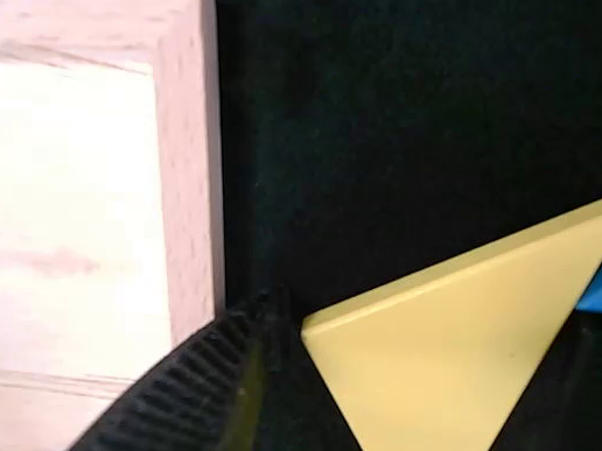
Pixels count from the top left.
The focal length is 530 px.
If I'm looking through this camera, how far away is the yellow triangle located at <470, 367>?
A. 0.173 m
B. 0.049 m
C. 0.114 m
D. 0.075 m
Answer: C.
Report the depth value at point <499, 294>.
A. 0.222 m
B. 0.987 m
C. 0.105 m
D. 0.468 m
Answer: C.
How long would a straight line from the yellow triangle located at <470, 367> to point <224, 227> be?
A. 0.101 m
B. 0.061 m
C. 0.037 m
D. 0.168 m
Answer: B.
How far off is point <445, 253> from whoever took this picture?
A. 0.110 m
B. 0.171 m
C. 0.267 m
D. 0.416 m
Answer: A.
What's the distance to point <299, 153> from the camera position?
A. 0.106 m
B. 0.056 m
Answer: A.
what is distance of point <224, 227> to the camera
A. 0.180 m
B. 0.287 m
C. 0.457 m
D. 0.113 m
Answer: D.
dist point <333, 325> to point <461, 26>?
A. 0.139 m
B. 0.298 m
C. 0.030 m
D. 0.064 m
Answer: D.
Give an estimate of the distance between point <445, 253> and point <245, 234>.
A. 0.082 m
B. 0.042 m
C. 0.022 m
Answer: B.
